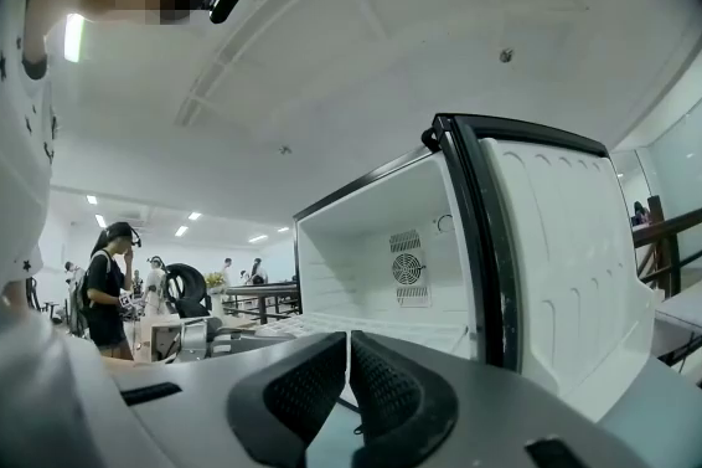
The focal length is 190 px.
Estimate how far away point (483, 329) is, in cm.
15.1
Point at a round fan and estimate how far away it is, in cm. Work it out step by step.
Position in the image: (407, 268)
Opposite edges: (393, 262), (420, 276)
Apparent size = √((420 - 393)² + (276 - 262)²) = 30 px
Real size ≈ 7.7 cm
Distance = focal length · real size / apparent size = 190 · 7.7 / 30 = 48.8 cm
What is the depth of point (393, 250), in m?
0.50
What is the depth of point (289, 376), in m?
0.06
